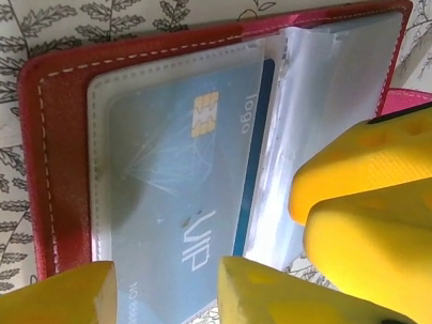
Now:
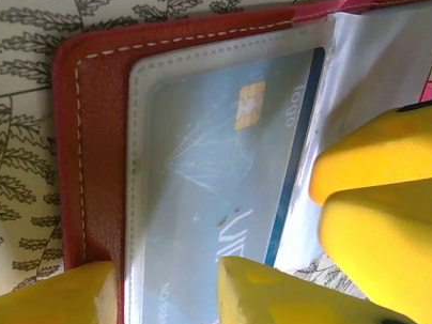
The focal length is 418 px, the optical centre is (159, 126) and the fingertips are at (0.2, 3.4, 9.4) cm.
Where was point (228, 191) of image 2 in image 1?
[189, 194]
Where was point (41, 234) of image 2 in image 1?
out of view
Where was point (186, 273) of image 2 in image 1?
[154, 273]
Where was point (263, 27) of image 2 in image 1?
[214, 42]
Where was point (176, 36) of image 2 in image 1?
[131, 54]
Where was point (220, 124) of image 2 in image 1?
[177, 132]
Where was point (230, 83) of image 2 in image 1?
[184, 95]
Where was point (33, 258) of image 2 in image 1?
out of view
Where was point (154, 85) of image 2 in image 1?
[111, 98]
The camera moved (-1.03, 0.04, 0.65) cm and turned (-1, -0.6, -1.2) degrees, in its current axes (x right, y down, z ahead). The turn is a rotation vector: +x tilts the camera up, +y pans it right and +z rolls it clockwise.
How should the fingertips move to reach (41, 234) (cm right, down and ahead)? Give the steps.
Match in image 1: out of view, so can't triangulate
Depth by eye ≈ 8.3 cm
Right of the camera = (x − centre x) × depth / focal length = (41 − 159) × 8.3 / 418 = -2.3 cm
Down from the camera = (y − centre y) × depth / focal length = (234 − 126) × 8.3 / 418 = 2.1 cm
Offset = (right, down, depth) − fingertips = (-2.3, 2.1, 8.3) − (0.2, 3.4, 9.4) = (-2.5, -1.3, -1.1) cm
Would closing now pinch that exact spot? maybe
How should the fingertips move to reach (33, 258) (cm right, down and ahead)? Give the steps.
Match in image 1: out of view, so can't triangulate
Depth by eye ≈ 8.5 cm
Right of the camera = (x − centre x) × depth / focal length = (33 − 159) × 8.5 / 418 = -2.6 cm
Down from the camera = (y − centre y) × depth / focal length = (258 − 126) × 8.5 / 418 = 2.7 cm
Offset = (right, down, depth) − fingertips = (-2.6, 2.7, 8.5) − (0.2, 3.4, 9.4) = (-2.8, -0.7, -0.9) cm
Would closing now pinch that exact spot? maybe
